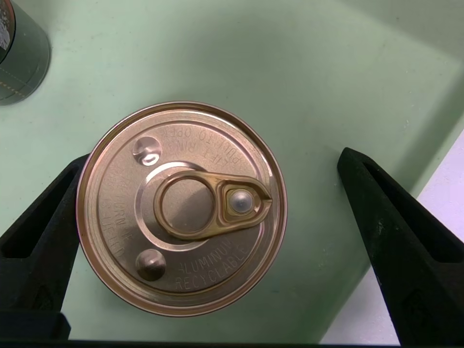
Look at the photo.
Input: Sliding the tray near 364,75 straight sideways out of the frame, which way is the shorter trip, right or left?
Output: Right
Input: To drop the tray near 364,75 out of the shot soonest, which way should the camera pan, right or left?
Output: Left
